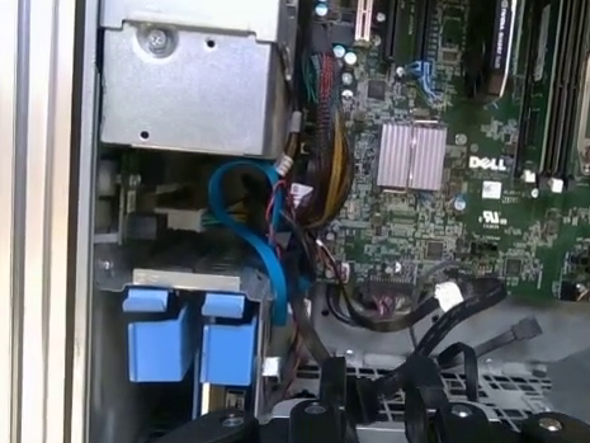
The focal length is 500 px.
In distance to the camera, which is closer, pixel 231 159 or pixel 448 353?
pixel 231 159

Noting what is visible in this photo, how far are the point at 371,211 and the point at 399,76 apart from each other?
9.1 cm

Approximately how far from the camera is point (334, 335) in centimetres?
36.4

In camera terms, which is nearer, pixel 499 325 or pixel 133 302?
pixel 133 302

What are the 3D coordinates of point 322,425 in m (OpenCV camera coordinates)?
(0.006, 0.043, 0.104)

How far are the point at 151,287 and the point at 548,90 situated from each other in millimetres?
258

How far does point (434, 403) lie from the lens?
11.8 cm

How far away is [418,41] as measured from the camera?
320 millimetres

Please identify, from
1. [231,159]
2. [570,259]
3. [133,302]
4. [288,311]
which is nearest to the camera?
[133,302]

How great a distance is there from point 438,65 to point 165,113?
0.674ft

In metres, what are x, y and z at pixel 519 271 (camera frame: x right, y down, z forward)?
(0.159, 0.035, 0.343)

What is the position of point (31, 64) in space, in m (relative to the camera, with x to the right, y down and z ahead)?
(-0.182, -0.109, 0.361)

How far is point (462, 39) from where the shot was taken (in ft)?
1.06

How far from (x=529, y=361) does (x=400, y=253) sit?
0.13 metres

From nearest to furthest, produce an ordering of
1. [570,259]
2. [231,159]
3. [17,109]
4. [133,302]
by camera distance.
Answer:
1. [133,302]
2. [231,159]
3. [570,259]
4. [17,109]

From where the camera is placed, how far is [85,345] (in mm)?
205

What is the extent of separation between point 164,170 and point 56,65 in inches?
7.04

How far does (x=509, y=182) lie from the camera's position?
0.34 metres

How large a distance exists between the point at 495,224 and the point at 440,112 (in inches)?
3.40

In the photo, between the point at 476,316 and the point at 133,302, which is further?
the point at 476,316

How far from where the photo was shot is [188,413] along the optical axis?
1.066ft

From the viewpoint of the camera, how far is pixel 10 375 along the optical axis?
1.265ft

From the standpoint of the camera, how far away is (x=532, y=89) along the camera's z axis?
0.32m
